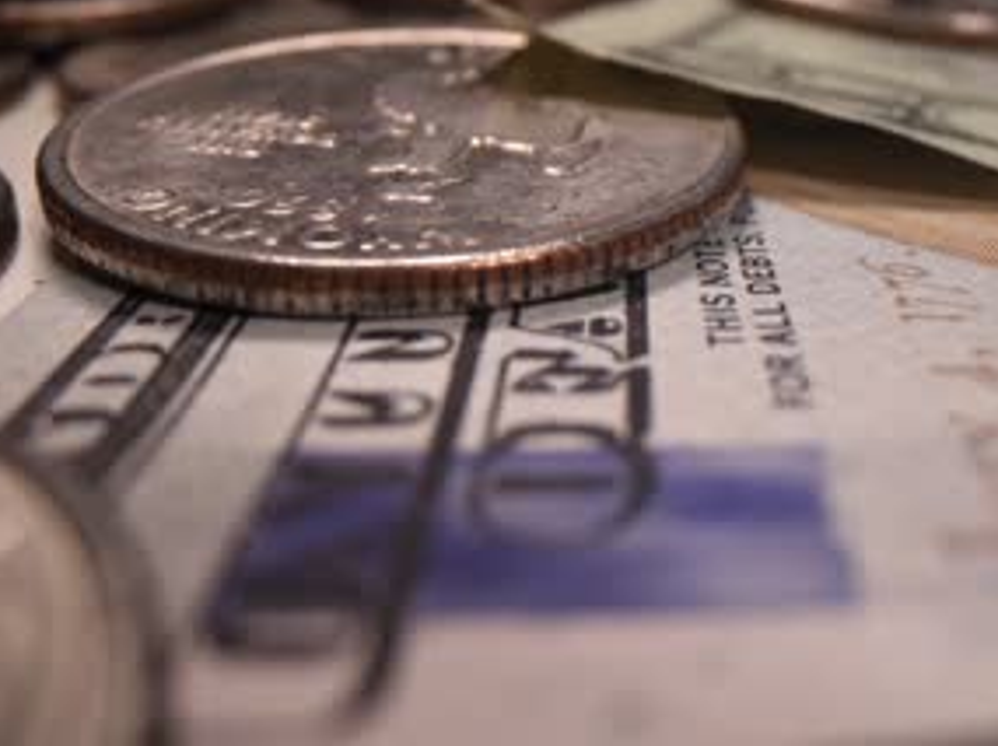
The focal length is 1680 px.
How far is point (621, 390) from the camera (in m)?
0.05
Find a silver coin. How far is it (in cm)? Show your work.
Location: (383, 176)
Endpoints: (40, 183), (740, 162)
Size in pixels = √((740 − 40)² + (183 − 162)²) = 700 px
Actual size ≈ 2.4 cm
Distance = focal length × actual size / size in pixels = 1680 × 2.4 / 700 = 5.8 cm
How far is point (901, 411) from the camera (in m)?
0.05
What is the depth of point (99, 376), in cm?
5.1
